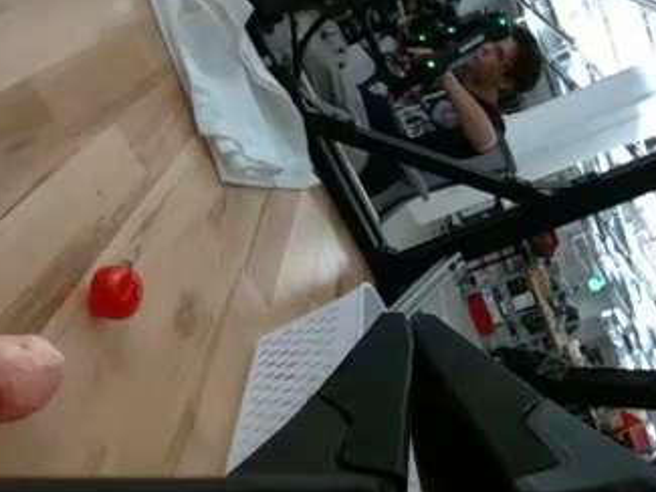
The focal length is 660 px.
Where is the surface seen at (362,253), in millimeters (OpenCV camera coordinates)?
(44, 9, 828)

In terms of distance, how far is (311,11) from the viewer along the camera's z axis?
27.32 inches

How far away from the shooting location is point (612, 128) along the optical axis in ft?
11.65

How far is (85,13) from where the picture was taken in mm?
408

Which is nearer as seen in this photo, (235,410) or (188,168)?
(235,410)

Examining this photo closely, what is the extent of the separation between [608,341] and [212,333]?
444.6 centimetres

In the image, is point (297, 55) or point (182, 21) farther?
point (297, 55)

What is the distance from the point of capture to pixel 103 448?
28.5 centimetres

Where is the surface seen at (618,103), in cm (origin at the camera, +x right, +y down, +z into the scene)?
(161.4, -79.0, 352.7)

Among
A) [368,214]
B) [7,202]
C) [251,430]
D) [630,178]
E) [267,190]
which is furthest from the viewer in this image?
[368,214]

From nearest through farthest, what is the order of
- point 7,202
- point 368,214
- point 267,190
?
point 7,202
point 267,190
point 368,214

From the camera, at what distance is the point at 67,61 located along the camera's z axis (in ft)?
1.21

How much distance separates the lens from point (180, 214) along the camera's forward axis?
0.42m

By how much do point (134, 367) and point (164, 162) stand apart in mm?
157

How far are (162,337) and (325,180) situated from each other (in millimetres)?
462

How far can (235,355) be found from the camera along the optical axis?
422mm

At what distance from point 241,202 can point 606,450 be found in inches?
18.80

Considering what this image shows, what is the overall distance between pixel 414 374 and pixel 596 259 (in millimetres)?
4630

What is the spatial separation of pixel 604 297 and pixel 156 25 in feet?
14.24

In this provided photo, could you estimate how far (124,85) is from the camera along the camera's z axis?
42.0 centimetres

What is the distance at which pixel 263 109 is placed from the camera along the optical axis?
24.75 inches

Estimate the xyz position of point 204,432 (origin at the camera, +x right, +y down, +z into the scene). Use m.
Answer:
(-0.066, 0.101, 0.359)

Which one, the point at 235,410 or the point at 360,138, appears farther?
the point at 360,138
